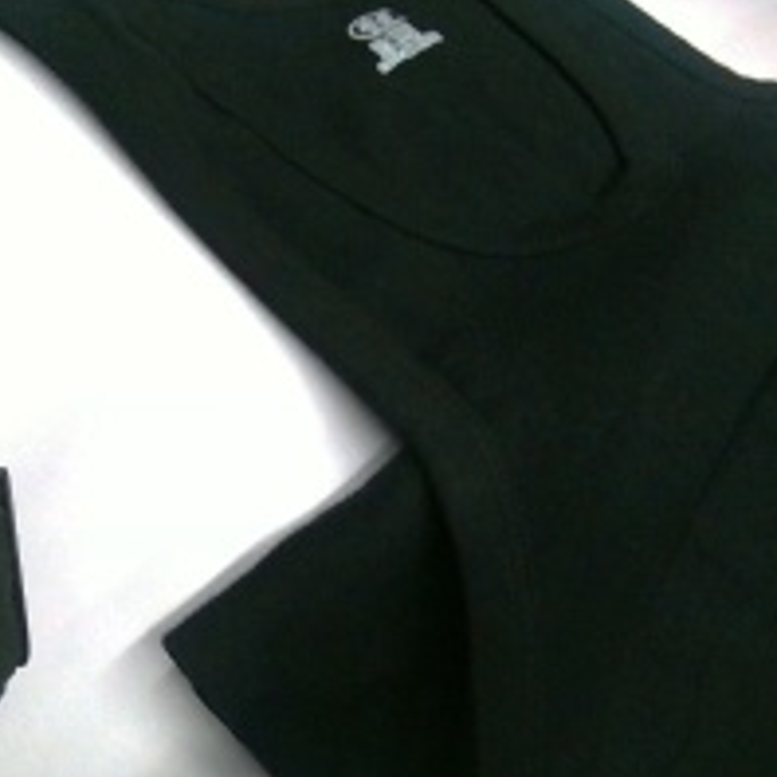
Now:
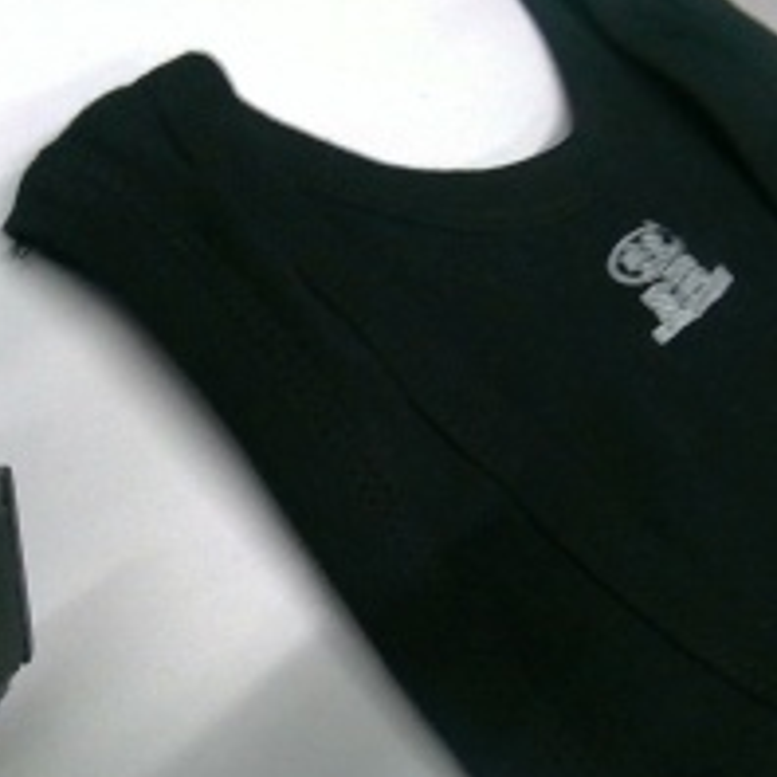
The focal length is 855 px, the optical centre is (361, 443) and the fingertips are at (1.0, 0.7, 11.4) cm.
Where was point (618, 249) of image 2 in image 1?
[356, 21]
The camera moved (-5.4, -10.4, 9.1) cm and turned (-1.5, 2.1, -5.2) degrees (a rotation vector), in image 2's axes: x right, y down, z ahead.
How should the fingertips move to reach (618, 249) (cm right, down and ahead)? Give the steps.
Same point in image 1: (356, 21)
Lens distortion: small
Without the rotation = (356, 21) rotated by (1.5, -2.1, 5.2) degrees = (364, -7)
Disparity in y = -7 - 249 = -256 px
Pixels from centre = -7 - 443 = -450 px
Depth = (focal length · move down - pixels from centre · move ahead) / disparity = (855 · (-10.4) - (-450) · 9.1) / (-256) = (-8892 - (-4095)) / (-256) = -4797 / (-256) = 18.7 cm
Right of the camera = (x - centre x) · depth / focal length = (618 - 361) · 18.7 / 855 = 5.6 cm
Down from the camera = (y - centre y) · depth / focal length = (249 - 443) · 18.7 / 855 = -4.2 cm
From the fingertips = (right, down, depth) - fingertips = (5.6, -4.2, 18.7) - (1.0, 0.7, 11.4) = (4.6, -4.9, 7.3) cm
Between the fingers? no
